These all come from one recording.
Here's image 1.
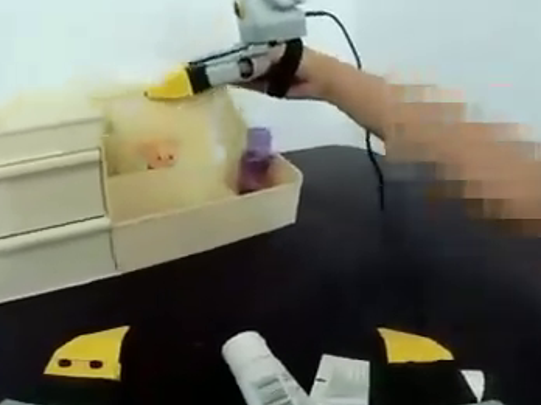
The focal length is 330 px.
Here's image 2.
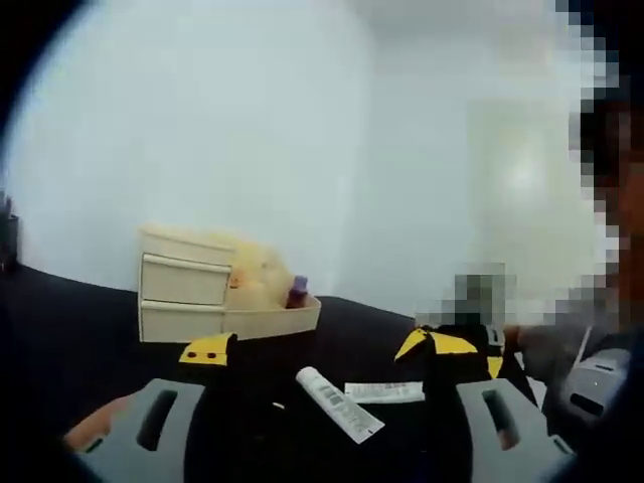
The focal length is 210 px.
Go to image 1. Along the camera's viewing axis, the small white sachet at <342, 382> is 190 millimetres out.
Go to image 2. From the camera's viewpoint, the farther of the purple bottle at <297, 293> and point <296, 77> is point <296, 77>.
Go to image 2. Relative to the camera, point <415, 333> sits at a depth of 233 millimetres.
